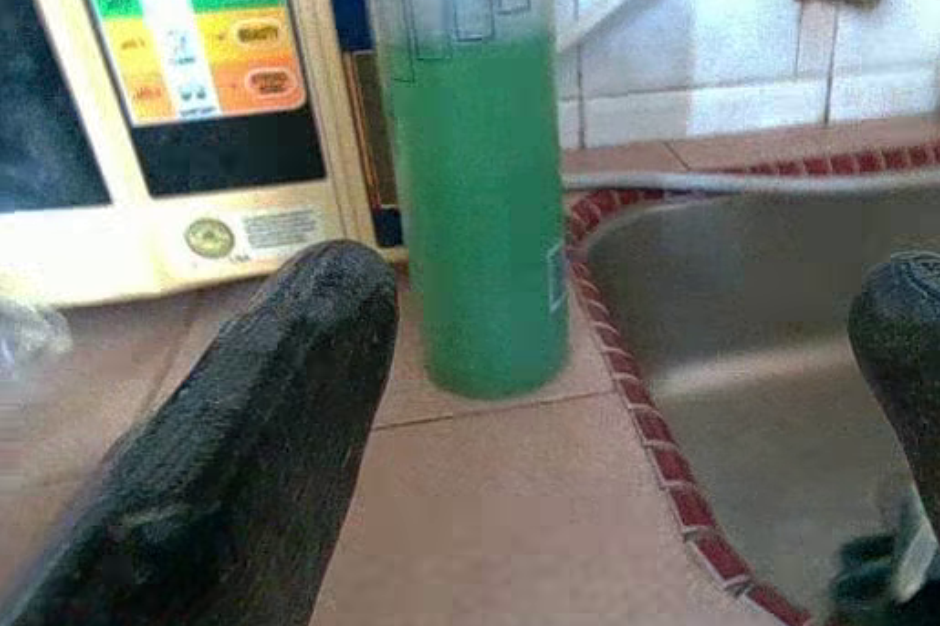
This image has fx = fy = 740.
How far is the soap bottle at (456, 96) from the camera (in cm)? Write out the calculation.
True size ≈ 5.5 cm
Endpoints: (381, 99), (556, 94)
Size in the image = √((556 - 381)² + (99 - 94)²) = 175 px
Distance = focal length × true size / size in the image = 740 × 5.5 / 175 = 23.3 cm
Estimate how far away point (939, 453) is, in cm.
8.4
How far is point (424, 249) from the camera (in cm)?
25.3
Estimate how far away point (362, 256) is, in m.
0.094
